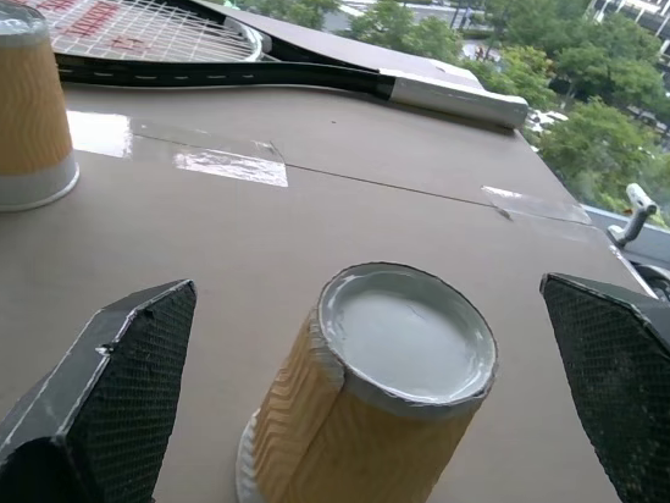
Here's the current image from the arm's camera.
Prompt: Would the spot at x=72, y=249 be farther from the viewpoint than the spot at x=295, y=393?
Response: yes

Prompt: How far off is the spot at x=326, y=353 from whoever took this picture (m)?
Response: 0.124

Prompt: What's the depth of the spot at x=211, y=38 in this frame (m)?
Response: 0.460

Prompt: How far is the spot at x=121, y=254 from where the picture was taken (m)?
Response: 0.234

Prompt: Range to the spot at x=73, y=225 (m)?
Response: 0.240

Prompt: Depth estimate for the spot at x=200, y=116, please. Give it in m.
Response: 0.368

Prompt: What distance is there between the spot at x=200, y=116 and the spot at x=121, y=254 (m)?
Response: 0.170

